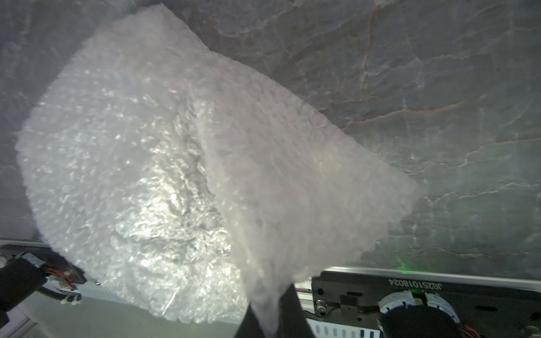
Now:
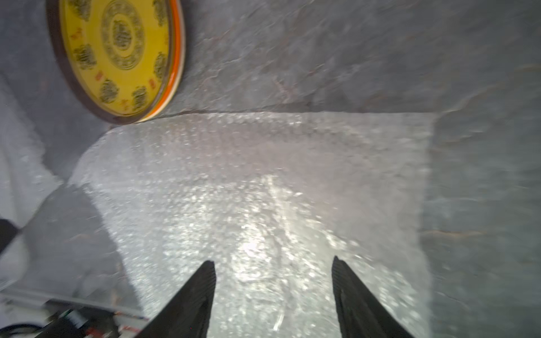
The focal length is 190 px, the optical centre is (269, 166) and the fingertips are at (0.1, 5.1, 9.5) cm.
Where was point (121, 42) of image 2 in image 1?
out of view
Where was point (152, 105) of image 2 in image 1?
out of view
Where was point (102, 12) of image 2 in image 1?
out of view
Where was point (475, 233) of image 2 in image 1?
[453, 107]
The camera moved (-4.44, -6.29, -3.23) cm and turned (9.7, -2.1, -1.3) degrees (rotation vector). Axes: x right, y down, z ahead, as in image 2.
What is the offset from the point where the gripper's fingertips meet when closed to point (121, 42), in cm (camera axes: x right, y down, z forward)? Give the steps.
Same point in image 1: out of view, so can't triangulate
Depth by eye: about 17.7 cm
Right of the camera: about -13.9 cm
Down from the camera: about -10.8 cm
Offset = (right, down, depth) - fingertips = (-13.9, -10.8, 17.7) - (0.1, 5.1, 9.5) = (-14.0, -15.9, 8.2) cm
Between the fingers? no
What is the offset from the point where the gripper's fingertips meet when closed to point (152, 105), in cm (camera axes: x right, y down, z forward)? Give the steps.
Same point in image 1: out of view, so can't triangulate
Depth by eye: about 17.7 cm
Right of the camera: about -11.0 cm
Down from the camera: about -5.3 cm
Offset = (right, down, depth) - fingertips = (-11.0, -5.3, 17.7) - (0.1, 5.1, 9.5) = (-11.1, -10.4, 8.2) cm
Between the fingers? no
